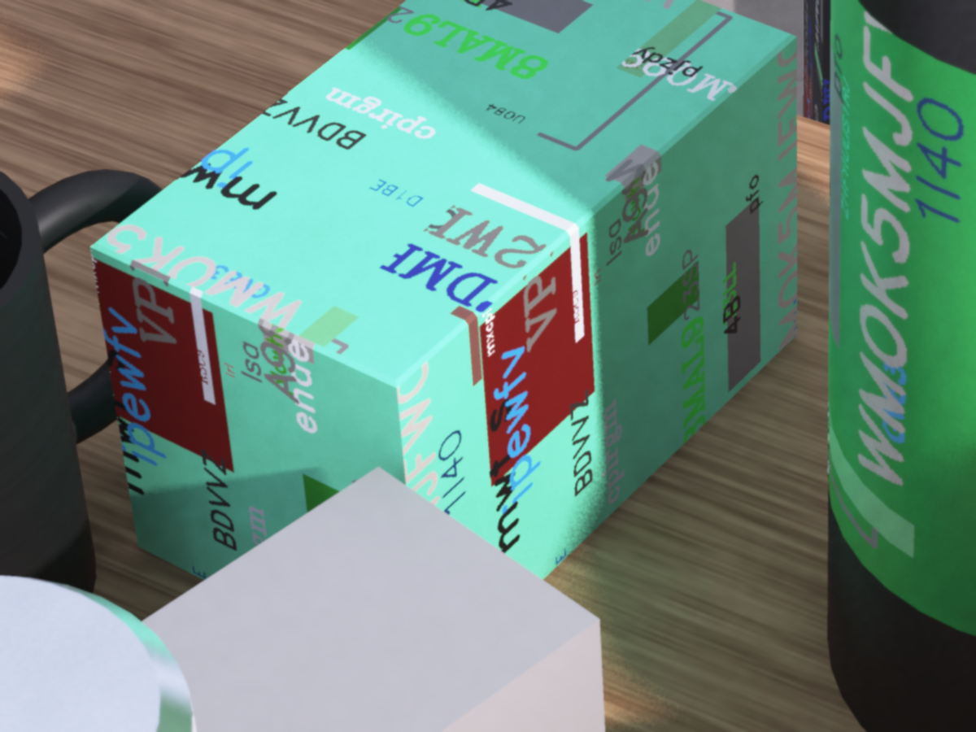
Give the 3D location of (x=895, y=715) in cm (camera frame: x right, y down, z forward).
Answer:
(7.2, 6.2, 64.2)

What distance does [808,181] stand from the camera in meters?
0.779

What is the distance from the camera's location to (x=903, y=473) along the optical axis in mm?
605

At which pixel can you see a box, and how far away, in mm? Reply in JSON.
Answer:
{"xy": [460, 275], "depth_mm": 641}

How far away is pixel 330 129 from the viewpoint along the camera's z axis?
676mm

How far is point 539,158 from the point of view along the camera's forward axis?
0.665m

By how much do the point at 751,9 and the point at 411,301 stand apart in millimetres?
1460

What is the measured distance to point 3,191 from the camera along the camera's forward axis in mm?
656

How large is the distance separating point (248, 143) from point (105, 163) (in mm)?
130

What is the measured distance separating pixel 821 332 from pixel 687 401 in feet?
0.145

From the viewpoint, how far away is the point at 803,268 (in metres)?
0.756

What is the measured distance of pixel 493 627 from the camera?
597 mm

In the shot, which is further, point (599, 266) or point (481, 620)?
point (599, 266)

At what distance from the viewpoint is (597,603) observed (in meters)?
0.684

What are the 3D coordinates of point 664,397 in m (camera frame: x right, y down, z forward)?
(0.034, 0.006, 0.702)

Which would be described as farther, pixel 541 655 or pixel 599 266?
pixel 599 266

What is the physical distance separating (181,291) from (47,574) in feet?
0.211

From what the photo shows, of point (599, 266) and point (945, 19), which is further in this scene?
point (599, 266)
